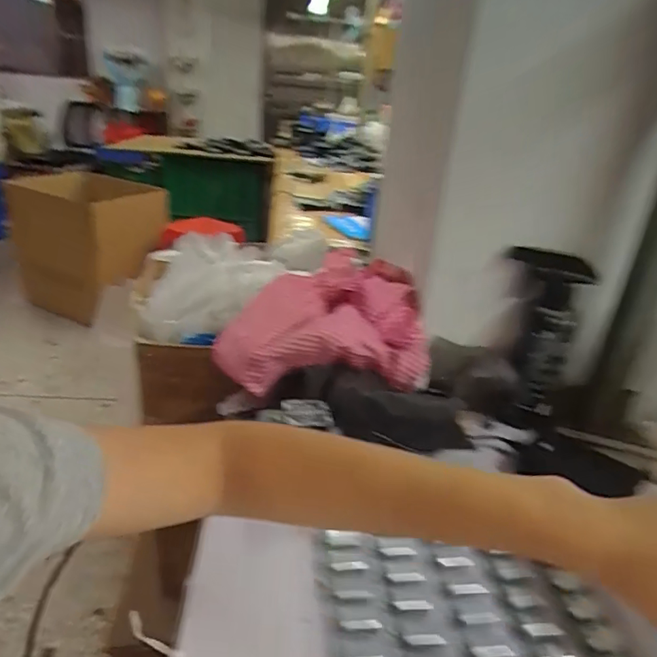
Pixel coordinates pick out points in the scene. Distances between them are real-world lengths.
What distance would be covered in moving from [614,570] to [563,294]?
0.351 m

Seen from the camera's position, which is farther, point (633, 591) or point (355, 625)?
point (355, 625)

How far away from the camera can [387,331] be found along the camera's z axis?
0.572 meters

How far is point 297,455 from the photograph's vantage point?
296 millimetres

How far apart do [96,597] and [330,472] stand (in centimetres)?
114.4

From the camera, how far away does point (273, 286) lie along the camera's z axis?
0.685 meters

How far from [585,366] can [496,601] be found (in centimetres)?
29.7

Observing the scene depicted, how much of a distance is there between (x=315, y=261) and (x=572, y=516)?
593 millimetres

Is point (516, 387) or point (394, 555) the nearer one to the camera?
point (394, 555)

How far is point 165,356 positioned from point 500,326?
0.383 m

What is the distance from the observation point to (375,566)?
0.390m

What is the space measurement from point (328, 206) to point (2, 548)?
1.449 meters

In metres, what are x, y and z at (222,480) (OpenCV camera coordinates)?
(-0.063, 0.089, 0.298)

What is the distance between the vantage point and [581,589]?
1.261 feet

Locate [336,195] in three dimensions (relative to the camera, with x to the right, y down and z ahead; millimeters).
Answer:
(26, -423, 1617)

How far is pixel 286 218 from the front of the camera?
1459mm

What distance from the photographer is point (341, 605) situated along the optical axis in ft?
1.175

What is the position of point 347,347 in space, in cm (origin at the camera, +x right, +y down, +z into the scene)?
(2.0, 2.0, 53.1)

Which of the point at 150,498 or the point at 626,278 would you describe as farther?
the point at 626,278

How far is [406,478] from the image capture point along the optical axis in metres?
0.279

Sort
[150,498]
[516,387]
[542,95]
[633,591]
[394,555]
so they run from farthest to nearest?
[516,387] > [542,95] > [394,555] > [150,498] > [633,591]

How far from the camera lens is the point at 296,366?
550mm

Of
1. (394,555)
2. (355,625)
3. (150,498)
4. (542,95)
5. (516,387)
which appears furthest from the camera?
(516,387)
